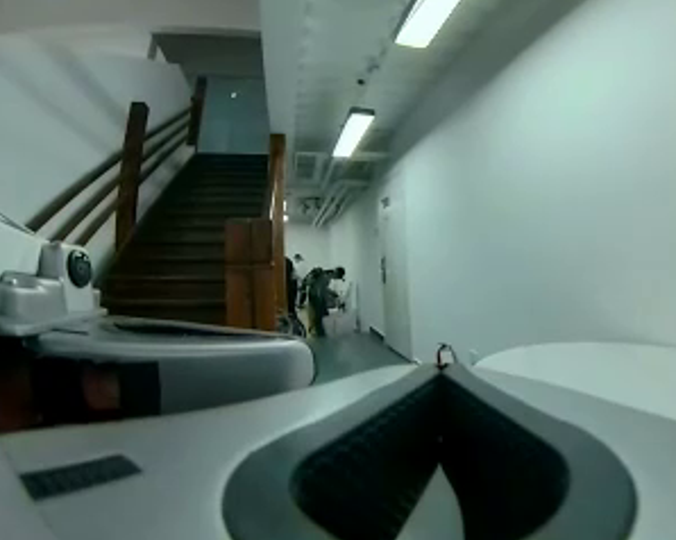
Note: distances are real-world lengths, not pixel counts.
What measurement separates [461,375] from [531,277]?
5.443ft

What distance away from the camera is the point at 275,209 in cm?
320.2

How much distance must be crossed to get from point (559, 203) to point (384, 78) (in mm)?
1802

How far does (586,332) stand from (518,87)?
125.5cm

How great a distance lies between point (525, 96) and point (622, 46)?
24.21 inches

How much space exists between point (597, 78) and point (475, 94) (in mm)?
1019

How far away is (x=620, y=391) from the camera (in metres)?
0.664

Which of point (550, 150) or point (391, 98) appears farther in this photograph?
point (391, 98)

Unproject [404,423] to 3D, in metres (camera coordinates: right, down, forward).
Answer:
(0.017, 0.044, 0.096)

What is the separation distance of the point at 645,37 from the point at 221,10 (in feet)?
16.916

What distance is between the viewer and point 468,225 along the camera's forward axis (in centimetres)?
210.7

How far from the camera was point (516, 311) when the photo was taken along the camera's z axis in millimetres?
1668

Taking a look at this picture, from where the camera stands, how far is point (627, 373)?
74.4 centimetres

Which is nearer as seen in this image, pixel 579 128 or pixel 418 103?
pixel 579 128

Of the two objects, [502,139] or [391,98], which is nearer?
[502,139]

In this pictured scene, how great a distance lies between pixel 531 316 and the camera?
5.030ft

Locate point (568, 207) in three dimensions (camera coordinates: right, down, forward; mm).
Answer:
(951, -235, 1199)

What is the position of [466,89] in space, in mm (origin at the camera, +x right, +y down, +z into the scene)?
(801, -1188, 1941)

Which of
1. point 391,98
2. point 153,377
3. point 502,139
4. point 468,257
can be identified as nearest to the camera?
point 153,377

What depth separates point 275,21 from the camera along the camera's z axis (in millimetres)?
1540

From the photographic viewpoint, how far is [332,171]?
13.888 ft

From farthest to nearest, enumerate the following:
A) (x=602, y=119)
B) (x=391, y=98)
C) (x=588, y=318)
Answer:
(x=391, y=98) → (x=588, y=318) → (x=602, y=119)

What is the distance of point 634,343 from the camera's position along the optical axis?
93.4cm
